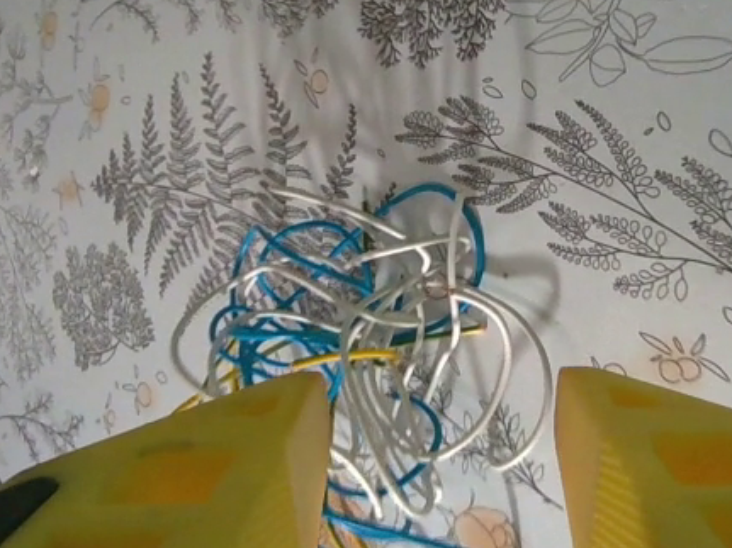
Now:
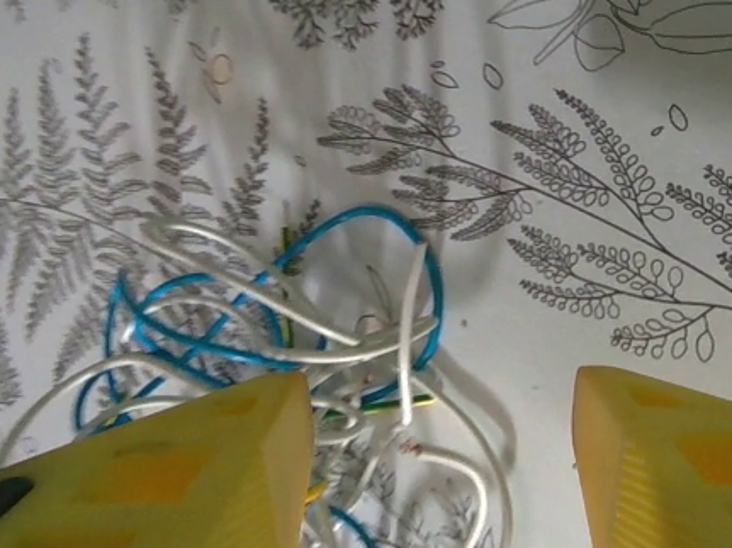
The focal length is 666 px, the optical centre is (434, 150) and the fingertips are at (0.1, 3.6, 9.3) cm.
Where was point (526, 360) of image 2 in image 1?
[551, 302]
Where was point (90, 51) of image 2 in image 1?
[213, 66]
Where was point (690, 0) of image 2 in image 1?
[673, 34]
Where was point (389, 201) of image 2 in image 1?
[450, 183]
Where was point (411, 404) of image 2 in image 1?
[462, 333]
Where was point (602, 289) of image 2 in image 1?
[607, 248]
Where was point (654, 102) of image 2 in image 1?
[647, 110]
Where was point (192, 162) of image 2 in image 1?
[296, 153]
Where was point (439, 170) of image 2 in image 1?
[487, 160]
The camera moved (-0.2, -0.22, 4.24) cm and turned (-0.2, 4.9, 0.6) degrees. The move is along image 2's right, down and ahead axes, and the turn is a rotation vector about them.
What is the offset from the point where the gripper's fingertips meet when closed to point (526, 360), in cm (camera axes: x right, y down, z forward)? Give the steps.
Same point in image 1: (551, 302)
Lens distortion: small
Without the rotation = (551, 302) rotated by (0.2, -4.9, -0.6) degrees = (494, 297)
Parallax in y = 297 - 360 = -63 px
Pixels from centre = 297 - 150 = 147 px
Depth = (focal length · move down - pixels from centre · move ahead) / parallax = (666 · (-0.22) - 147 · 4.24) / (-63) = (-146.52 - 623.28) / (-63) = -769.8 / (-63) = 12.2 cm
Right of the camera = (x - centre x) · depth / focal length = (526 - 434) · 12.2 / 666 = 1.7 cm
Down from the camera = (y - centre y) · depth / focal length = (360 - 150) · 12.2 / 666 = 3.8 cm
Offset = (right, down, depth) - fingertips = (1.7, 3.8, 12.2) - (0.1, 3.6, 9.3) = (1.6, 0.2, 2.9) cm
Would the fingertips close on that exact spot? no
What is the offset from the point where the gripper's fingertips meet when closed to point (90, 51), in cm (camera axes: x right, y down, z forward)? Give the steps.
Same point in image 1: (213, 66)
Lens distortion: small
Without the rotation = (213, 66) rotated by (0.2, -4.9, -0.6) degrees = (147, 64)
Parallax in x = 147 - 90 = 57 px
Pixels from centre = 147 - 434 = -287 px
Depth = (focal length · move right - pixels from centre · move ahead) / parallax = (666 · (-0.2) - (-287) · 4.24) / 57 = (-133.2 - (-1216.88)) / 57 = 1083.68 / 57 = 19.0 cm
Right of the camera = (x - centre x) · depth / focal length = (90 - 434) · 19.0 / 666 = -9.8 cm
Down from the camera = (y - centre y) · depth / focal length = (51 - 150) · 19.0 / 666 = -2.8 cm
Offset = (right, down, depth) - fingertips = (-9.8, -2.8, 19.0) - (0.1, 3.6, 9.3) = (-9.9, -6.4, 9.7) cm
Would the fingertips close on that exact spot? no
